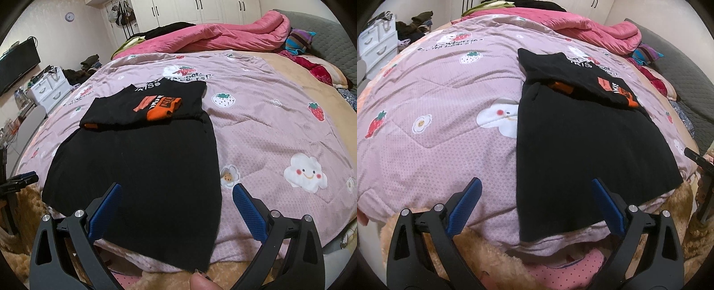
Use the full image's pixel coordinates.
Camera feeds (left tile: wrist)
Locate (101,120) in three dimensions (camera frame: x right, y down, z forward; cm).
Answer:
(-20.1, -6.7, 31.5)

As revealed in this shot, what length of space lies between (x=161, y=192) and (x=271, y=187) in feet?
0.49

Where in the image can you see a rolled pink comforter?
(234, 33)

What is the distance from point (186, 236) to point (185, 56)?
2.644 feet

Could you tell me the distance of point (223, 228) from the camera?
131 millimetres

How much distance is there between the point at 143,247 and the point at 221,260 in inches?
3.89

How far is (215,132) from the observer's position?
0.796 ft

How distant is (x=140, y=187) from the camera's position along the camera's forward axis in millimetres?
191

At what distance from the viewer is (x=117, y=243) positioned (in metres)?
0.15

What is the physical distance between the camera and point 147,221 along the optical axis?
156mm

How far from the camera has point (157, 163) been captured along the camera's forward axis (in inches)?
8.37

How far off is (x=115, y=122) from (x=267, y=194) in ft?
1.09

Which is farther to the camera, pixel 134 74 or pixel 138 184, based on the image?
pixel 134 74

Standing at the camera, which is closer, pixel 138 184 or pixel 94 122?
pixel 138 184

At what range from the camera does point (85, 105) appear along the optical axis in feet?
1.56

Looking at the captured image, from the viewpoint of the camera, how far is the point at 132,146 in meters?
0.25

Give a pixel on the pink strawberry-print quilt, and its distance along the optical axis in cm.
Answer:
[268,138], 19.9 cm

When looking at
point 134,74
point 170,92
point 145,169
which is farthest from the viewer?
point 134,74

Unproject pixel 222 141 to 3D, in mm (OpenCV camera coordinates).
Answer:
(75, -9, 218)
